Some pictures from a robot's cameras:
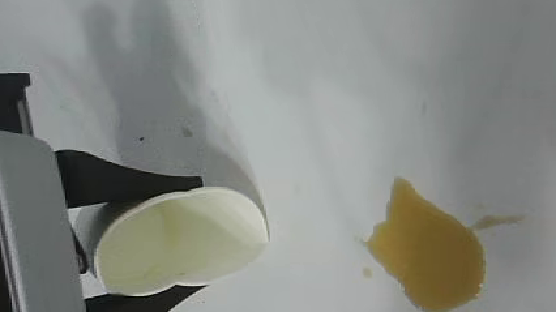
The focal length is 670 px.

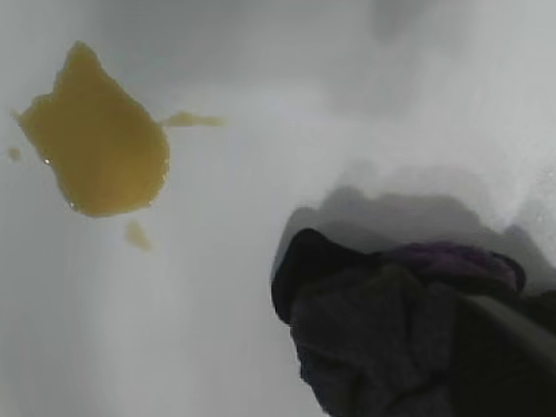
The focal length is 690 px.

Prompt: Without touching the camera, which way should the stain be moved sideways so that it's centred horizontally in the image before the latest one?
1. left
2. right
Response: 1. left

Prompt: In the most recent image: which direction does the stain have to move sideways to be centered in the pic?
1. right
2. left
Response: 1. right

